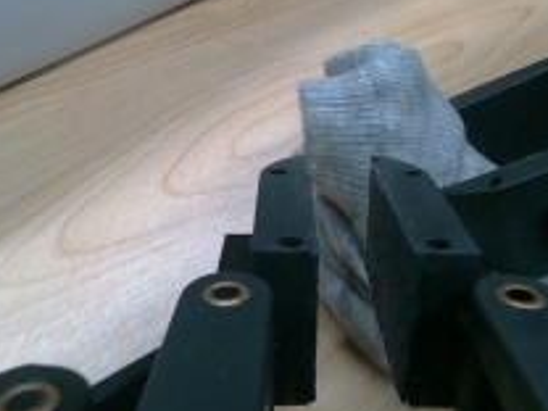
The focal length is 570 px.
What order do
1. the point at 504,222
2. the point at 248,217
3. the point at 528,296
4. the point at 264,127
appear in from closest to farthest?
the point at 528,296, the point at 504,222, the point at 248,217, the point at 264,127

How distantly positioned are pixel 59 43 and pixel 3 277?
7.3 centimetres

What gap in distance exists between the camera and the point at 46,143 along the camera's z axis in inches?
5.98

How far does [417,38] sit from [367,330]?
0.132m

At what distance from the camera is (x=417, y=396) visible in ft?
0.259

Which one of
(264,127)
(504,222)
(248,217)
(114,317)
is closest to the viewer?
(504,222)

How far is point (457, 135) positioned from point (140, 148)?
87 millimetres

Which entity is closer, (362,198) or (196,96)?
(362,198)

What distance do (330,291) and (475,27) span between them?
14.8 centimetres

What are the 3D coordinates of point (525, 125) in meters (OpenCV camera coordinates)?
(0.058, -0.019, 0.129)

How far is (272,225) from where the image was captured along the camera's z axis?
8.0cm

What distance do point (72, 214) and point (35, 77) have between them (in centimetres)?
5.1

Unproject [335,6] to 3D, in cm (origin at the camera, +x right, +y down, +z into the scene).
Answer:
(2.3, -7.5, 21.0)

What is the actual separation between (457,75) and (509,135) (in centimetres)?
7.2

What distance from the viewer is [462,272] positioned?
71mm

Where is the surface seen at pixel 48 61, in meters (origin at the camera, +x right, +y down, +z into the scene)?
(-0.065, -0.042, 0.165)

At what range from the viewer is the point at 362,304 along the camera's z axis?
107 mm

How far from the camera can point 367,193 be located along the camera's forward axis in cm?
10.1

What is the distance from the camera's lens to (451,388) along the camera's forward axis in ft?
0.255

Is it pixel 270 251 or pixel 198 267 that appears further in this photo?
pixel 198 267

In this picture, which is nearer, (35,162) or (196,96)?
(35,162)

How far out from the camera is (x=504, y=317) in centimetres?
6.4

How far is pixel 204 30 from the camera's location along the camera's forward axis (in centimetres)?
19.1
